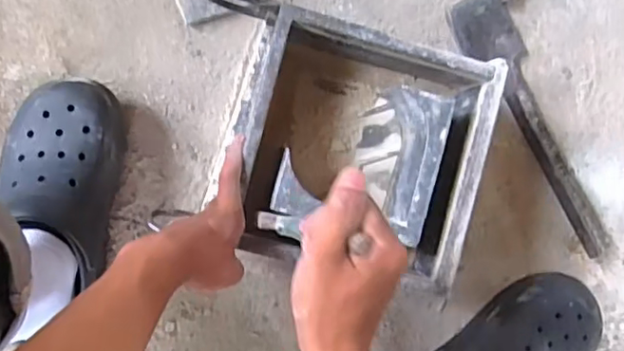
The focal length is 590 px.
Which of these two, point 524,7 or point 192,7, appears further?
point 524,7

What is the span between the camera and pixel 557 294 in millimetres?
651

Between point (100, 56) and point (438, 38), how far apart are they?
386 millimetres

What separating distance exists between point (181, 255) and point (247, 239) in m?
0.128

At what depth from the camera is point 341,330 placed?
359 mm

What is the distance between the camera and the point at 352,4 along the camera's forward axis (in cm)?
68.5

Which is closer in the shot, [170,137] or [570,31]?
[170,137]

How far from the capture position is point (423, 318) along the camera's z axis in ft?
2.293

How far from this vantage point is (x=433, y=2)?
27.51 inches

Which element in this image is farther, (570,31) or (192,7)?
(570,31)

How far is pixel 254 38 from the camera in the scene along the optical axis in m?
0.664

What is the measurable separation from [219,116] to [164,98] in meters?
0.064

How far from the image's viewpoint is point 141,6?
0.645 m

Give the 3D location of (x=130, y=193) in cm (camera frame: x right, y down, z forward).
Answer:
(-20.1, 2.0, 64.3)

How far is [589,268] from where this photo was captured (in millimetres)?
728

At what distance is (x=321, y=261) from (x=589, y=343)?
0.441 m

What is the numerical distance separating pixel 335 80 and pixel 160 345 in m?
0.345

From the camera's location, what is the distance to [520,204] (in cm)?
71.0

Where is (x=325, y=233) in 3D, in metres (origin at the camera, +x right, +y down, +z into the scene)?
(0.008, 0.036, 0.359)

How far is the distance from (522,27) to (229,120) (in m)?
0.370

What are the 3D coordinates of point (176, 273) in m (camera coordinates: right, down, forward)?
(-0.097, 0.070, 0.414)
